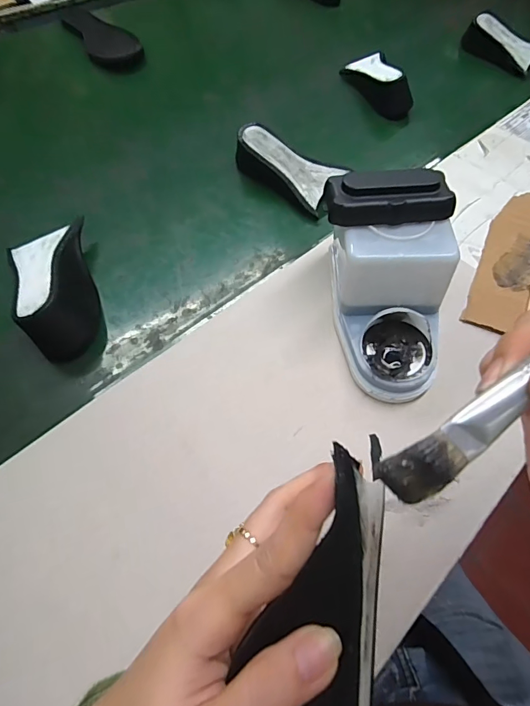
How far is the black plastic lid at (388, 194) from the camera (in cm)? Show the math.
Opposite edges: (322, 202), (454, 194)
Actual size: about 11.3 cm
Size in pixels = sqrt((454 - 322)^2 + (202 - 194)^2) = 132 px
Focal length: about 410 px
Depth = focal length * actual size / size in pixels = 410 * 11.3 / 132 = 35.1 cm
